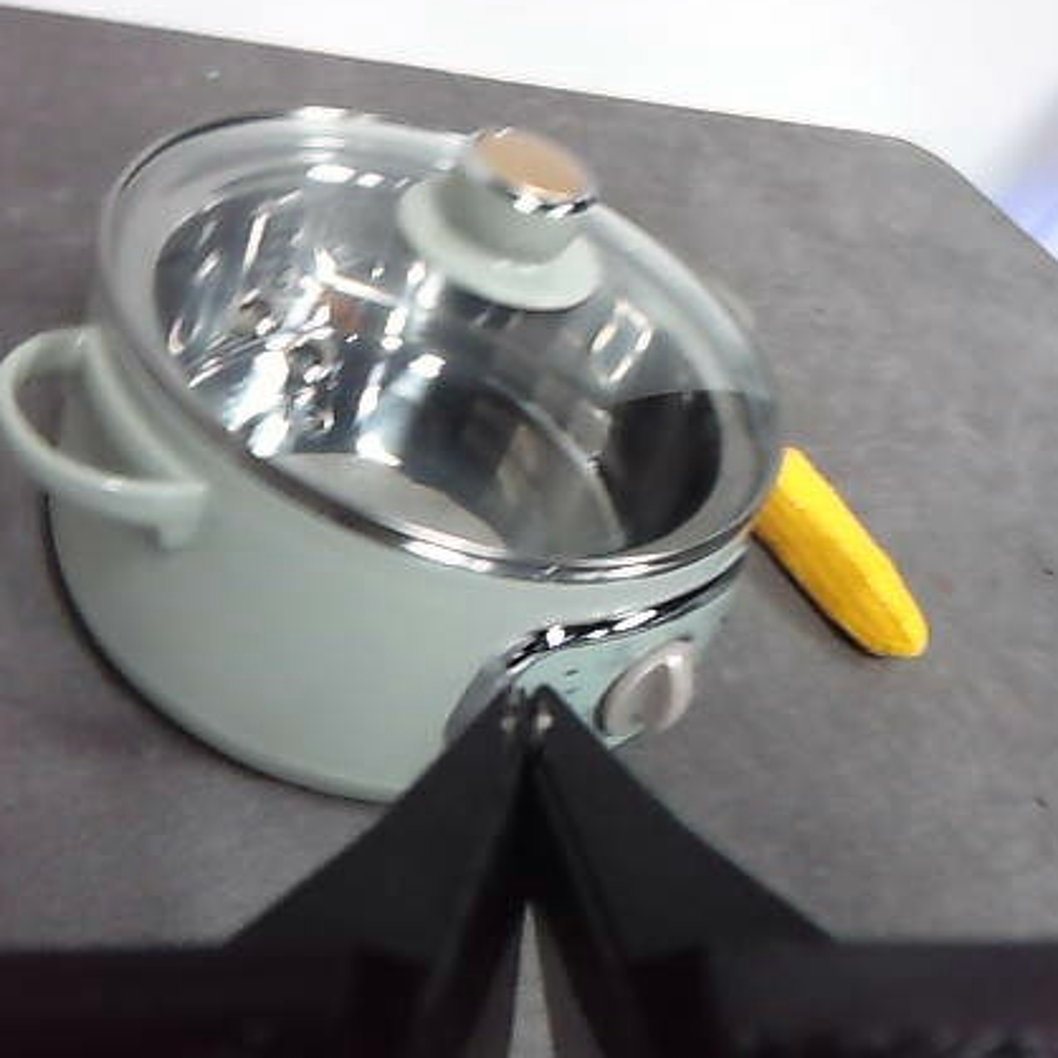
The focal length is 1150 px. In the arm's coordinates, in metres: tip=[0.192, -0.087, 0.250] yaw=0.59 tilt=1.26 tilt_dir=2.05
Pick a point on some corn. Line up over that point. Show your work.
Corn: pixel (844, 555)
Where the gripper would land: below the picture
Error right in the picture ≈ 0.232 m
Error up in the picture ≈ 0.320 m
Picture right, in the arm's axes = (cos(yaw), sin(yaw)) = (cos(0.59), sin(0.59)) = (0.831, 0.556)
Picture up, in the arm's axes = (-sin(yaw), cos(yaw)) = (-0.556, 0.831)
Move = error right · picture right + error up · picture up = 0.232 · (0.831, 0.556) + 0.320 · (-0.556, 0.831) = (0.015, 0.395) m
Target = tip + move = (0.192, -0.087) + (0.015, 0.395) = (0.207, 0.308) m
Length of the move = √(0.015² + 0.395²) = 0.395 m
Lined up to begin with (within 0.02 m)? 0.395 ≥ 0.02, so no
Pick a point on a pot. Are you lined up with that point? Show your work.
Pot: pixel (330, 618)
Where the gripper would land: below the picture
Error right in the picture ≈ -0.010 m
Error up in the picture ≈ 0.138 m
Picture right, in the arm's axes = (cos(yaw), sin(yaw)) = (cos(0.59), sin(0.59)) = (0.831, 0.556)
Picture up, in the arm's axes = (-sin(yaw), cos(yaw)) = (-0.556, 0.831)
Move = error right · picture right + error up · picture up = -0.010 · (0.831, 0.556) + 0.138 · (-0.556, 0.831) = (-0.085, 0.109) m
Target = tip + move = (0.192, -0.087) + (-0.085, 0.109) = (0.107, 0.022) m
Length of the move = √((-0.085)² + 0.109²) = 0.138 m
Lined up (within 0.02 m)? 0.138 ≥ 0.02, so no
